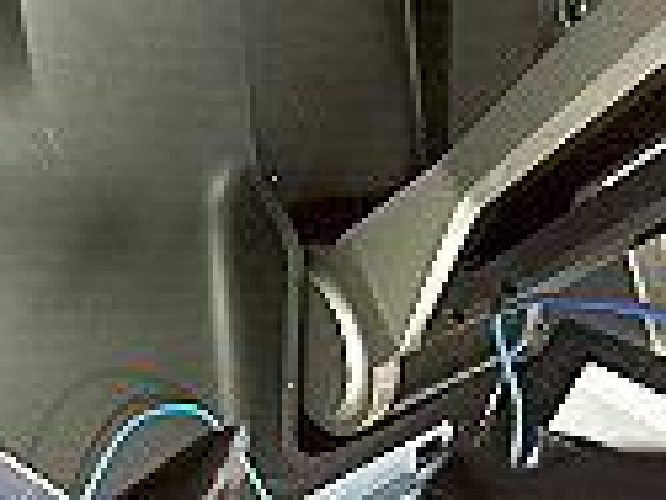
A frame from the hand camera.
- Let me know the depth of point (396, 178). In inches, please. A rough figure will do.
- I'd estimate 17 inches.
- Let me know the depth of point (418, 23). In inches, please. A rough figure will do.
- I'd estimate 17 inches.
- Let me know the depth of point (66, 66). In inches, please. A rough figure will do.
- I'd estimate 9 inches.
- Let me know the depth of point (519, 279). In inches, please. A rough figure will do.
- I'd estimate 9 inches.
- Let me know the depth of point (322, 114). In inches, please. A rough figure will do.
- I'd estimate 15 inches.
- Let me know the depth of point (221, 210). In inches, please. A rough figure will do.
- I'd estimate 11 inches.
